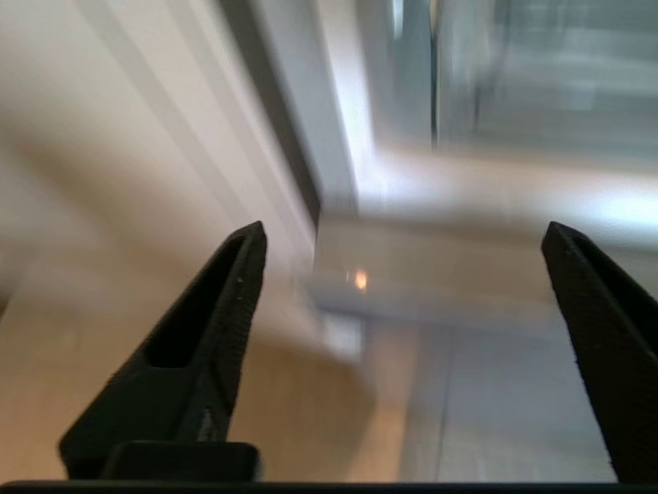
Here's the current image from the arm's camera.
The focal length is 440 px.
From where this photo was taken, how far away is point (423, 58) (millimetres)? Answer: 239 millimetres.
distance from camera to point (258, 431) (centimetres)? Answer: 104.7 centimetres.
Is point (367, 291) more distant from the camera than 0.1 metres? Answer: Yes.
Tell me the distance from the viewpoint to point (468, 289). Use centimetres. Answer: 29.2 centimetres.
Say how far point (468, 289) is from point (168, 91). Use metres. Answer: 0.240 metres.
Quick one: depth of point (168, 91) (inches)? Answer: 12.1 inches.
